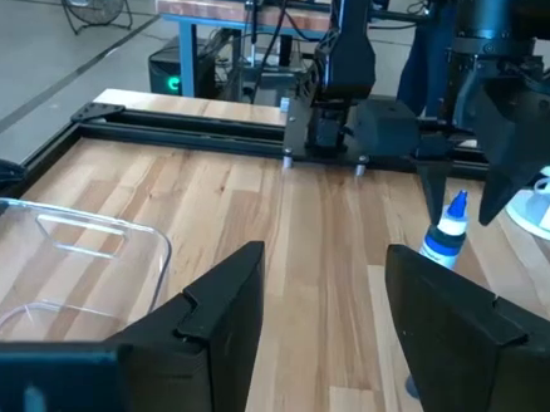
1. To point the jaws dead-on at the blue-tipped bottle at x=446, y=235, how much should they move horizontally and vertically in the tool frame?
It's 12.7 cm to the right and 10.9 cm down.
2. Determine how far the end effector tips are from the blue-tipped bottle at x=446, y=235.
Estimated at 29.5 cm.
